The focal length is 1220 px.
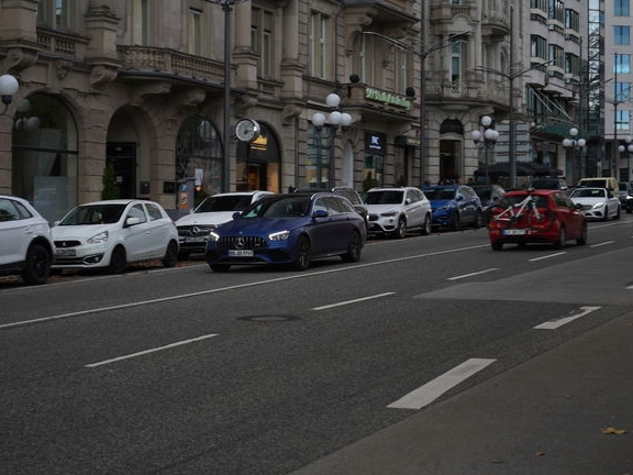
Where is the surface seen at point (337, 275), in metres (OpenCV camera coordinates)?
(0.38, 0.68, 21.75)

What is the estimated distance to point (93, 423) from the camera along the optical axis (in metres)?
8.30

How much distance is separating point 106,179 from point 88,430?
1019 inches

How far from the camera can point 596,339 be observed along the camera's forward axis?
1271 cm

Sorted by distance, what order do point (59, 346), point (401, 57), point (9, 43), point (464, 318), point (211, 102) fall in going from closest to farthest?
point (59, 346) → point (464, 318) → point (9, 43) → point (211, 102) → point (401, 57)

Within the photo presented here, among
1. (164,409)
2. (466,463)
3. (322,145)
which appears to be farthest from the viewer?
(322,145)

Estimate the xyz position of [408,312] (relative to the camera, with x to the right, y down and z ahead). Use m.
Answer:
(1.16, 0.95, 15.37)

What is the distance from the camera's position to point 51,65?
33455 millimetres

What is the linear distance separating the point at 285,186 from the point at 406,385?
38.0 m

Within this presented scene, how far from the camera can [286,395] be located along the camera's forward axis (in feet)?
31.0

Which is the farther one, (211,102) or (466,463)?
(211,102)

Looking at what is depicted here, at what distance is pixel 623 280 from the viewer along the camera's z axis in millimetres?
20345

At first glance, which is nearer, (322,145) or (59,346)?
(59,346)

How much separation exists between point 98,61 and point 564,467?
29.5 m

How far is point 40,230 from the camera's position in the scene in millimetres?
21438

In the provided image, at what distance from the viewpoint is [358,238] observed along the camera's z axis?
85.4ft

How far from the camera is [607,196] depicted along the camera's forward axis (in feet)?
172

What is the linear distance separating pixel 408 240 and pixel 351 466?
102 ft

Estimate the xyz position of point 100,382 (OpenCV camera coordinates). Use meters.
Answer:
(-1.78, 1.19, 10.02)

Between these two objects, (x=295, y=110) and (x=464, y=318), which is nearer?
(x=464, y=318)

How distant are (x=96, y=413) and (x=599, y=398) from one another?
3745mm

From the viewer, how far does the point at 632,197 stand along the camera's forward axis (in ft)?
220

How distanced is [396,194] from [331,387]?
1237 inches
